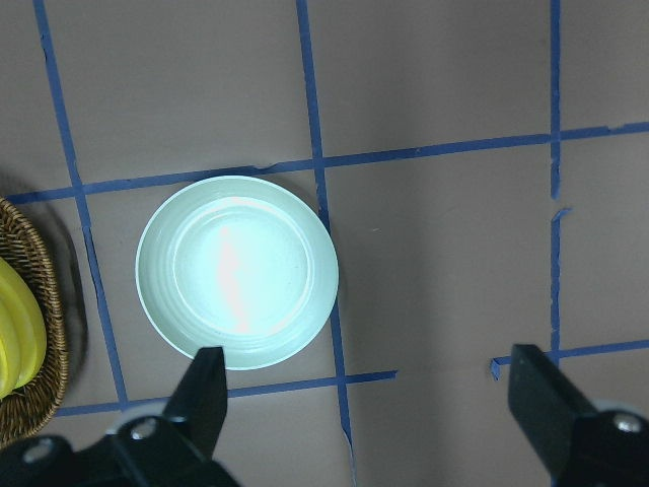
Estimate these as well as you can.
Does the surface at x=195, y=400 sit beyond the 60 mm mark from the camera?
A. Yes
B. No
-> A
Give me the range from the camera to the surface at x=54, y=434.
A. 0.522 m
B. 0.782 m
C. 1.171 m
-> A
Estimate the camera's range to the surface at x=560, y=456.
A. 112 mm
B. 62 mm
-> A
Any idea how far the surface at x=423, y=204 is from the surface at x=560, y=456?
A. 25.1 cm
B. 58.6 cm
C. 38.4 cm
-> C
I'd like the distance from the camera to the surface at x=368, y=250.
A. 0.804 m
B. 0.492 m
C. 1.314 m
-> B
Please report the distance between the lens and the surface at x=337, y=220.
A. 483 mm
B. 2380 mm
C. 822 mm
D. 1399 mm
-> A
